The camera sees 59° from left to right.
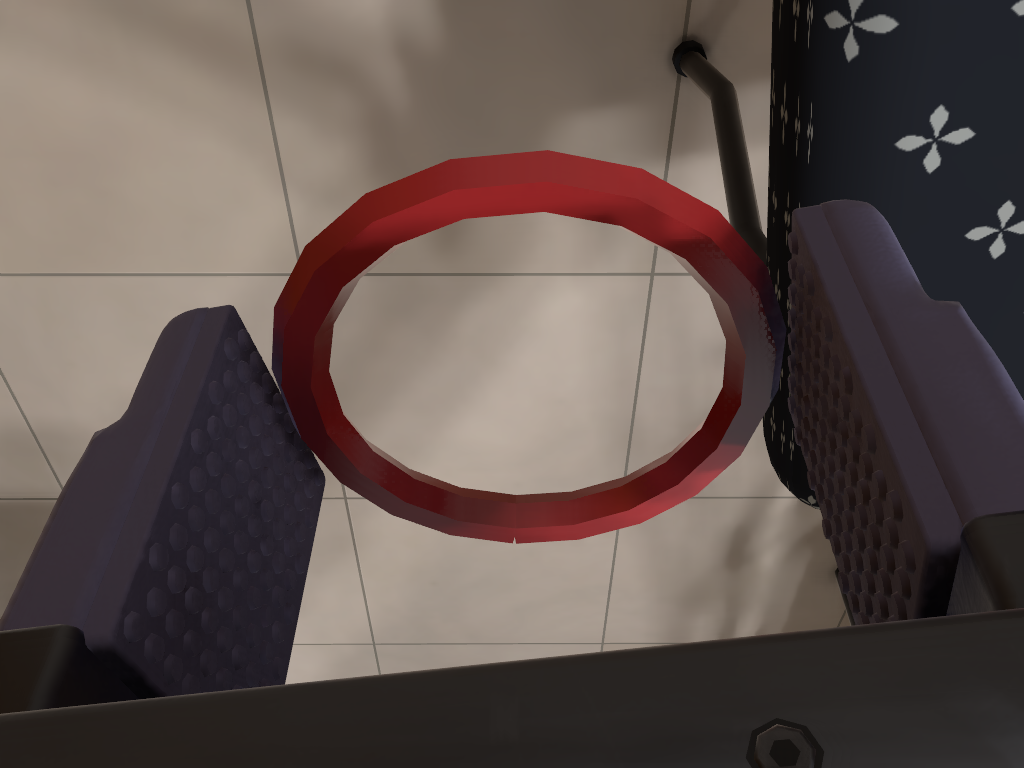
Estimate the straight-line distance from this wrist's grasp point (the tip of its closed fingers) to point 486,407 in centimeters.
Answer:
84.2

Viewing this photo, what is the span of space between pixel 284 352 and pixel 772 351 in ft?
0.213

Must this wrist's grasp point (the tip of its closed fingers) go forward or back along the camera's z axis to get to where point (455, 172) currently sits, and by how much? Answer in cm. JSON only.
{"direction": "back", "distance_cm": 2.8}

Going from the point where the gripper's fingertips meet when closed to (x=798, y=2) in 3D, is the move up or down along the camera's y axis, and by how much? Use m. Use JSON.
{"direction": "up", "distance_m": 0.104}

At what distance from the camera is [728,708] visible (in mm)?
62

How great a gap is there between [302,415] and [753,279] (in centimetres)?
6.4

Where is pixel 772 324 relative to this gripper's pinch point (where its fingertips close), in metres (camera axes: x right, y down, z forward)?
(0.032, -0.004, -0.014)

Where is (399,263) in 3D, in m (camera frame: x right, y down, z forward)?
(-0.105, -0.112, 0.841)

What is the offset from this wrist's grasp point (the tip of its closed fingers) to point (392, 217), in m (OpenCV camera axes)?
(-0.016, -0.016, -0.026)

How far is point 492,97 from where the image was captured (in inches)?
28.68

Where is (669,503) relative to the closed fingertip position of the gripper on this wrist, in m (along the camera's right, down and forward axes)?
(0.022, 0.022, 0.011)

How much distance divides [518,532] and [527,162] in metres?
0.066

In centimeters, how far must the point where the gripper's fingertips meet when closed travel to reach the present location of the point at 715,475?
3.4

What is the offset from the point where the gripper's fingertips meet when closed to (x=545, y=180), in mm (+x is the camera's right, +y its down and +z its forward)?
(2, -20, -29)

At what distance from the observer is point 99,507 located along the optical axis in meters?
0.098

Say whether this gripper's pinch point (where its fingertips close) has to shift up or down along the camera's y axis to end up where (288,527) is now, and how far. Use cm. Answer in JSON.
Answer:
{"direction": "down", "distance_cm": 2.4}

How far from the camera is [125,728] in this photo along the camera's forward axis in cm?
7.0

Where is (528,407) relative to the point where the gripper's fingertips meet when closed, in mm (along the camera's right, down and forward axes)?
(16, 29, 841)

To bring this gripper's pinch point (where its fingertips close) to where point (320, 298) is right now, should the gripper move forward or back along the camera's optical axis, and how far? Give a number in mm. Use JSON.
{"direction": "back", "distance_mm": 17}

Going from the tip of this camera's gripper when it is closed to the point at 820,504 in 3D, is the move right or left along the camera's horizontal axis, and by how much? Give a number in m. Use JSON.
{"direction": "right", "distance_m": 0.040}
